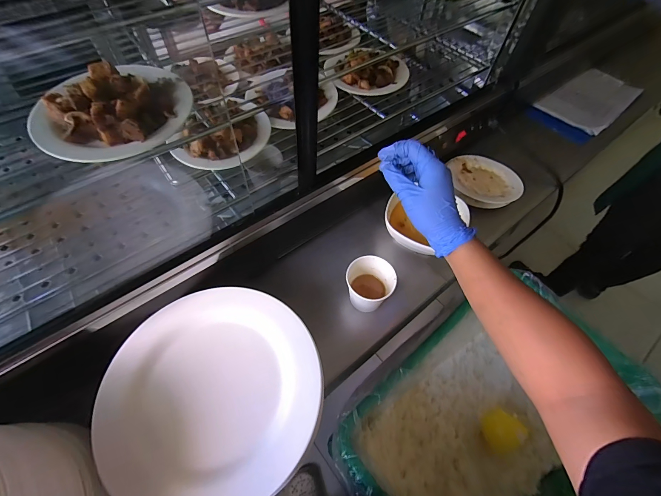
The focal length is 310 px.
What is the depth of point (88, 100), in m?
0.289
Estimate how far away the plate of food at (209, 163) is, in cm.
45.8
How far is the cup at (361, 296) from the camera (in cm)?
47.6
